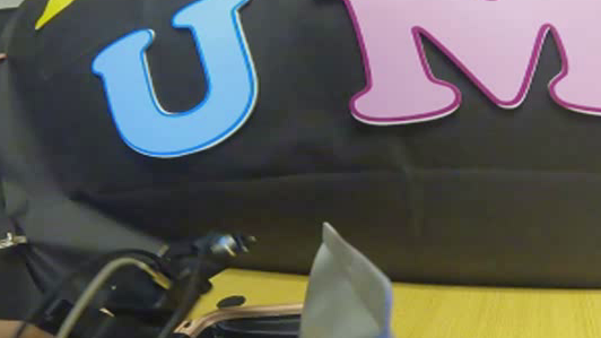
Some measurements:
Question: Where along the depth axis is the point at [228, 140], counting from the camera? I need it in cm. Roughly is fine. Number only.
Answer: 52

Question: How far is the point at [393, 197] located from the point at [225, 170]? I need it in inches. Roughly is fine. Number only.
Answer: 10

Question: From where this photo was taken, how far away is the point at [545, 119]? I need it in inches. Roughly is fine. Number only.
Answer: 12

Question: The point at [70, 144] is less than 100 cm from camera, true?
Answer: Yes.

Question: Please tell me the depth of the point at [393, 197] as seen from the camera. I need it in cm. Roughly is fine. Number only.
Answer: 45

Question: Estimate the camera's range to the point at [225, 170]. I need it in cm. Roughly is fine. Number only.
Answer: 54

